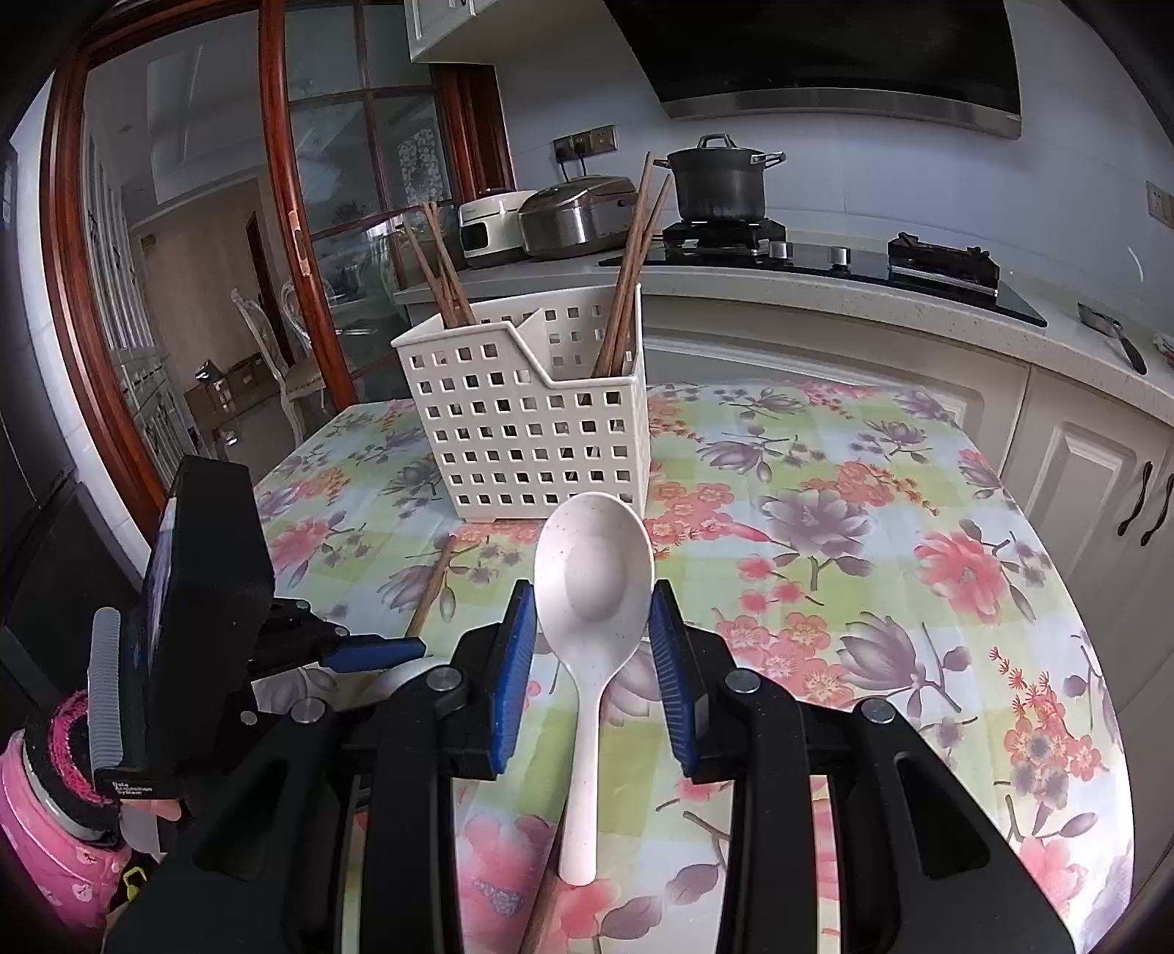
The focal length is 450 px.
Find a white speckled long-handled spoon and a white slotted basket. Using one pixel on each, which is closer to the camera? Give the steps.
White speckled long-handled spoon: at (593, 558), depth ≈ 12.3 cm
White slotted basket: at (523, 432), depth ≈ 28.0 cm
Depths: 12.3 < 28.0
Closer to the camera: white speckled long-handled spoon
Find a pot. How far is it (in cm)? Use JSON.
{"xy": [719, 180], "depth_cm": 70.7}
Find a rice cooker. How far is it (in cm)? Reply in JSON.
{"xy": [491, 233], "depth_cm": 115.3}
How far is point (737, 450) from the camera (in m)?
0.371
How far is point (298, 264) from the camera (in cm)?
104.4
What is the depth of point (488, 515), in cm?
33.0
